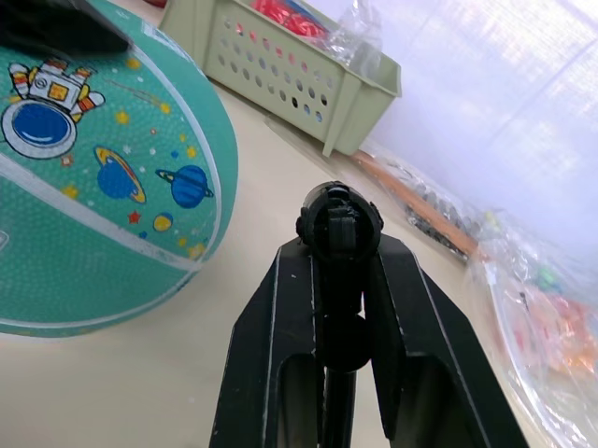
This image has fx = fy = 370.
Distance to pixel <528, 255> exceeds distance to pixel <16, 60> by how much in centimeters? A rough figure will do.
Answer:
43 cm
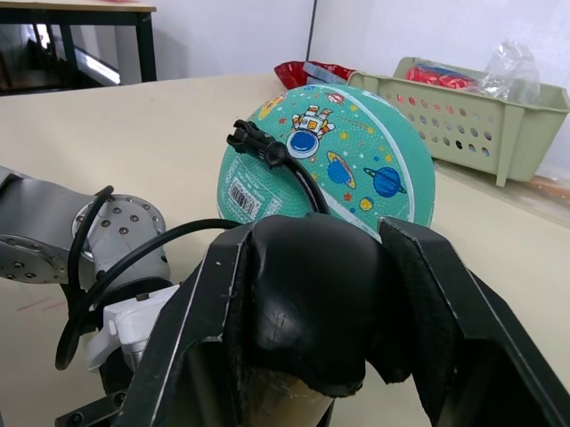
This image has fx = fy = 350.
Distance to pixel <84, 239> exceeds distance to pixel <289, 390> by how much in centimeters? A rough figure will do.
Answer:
13 cm
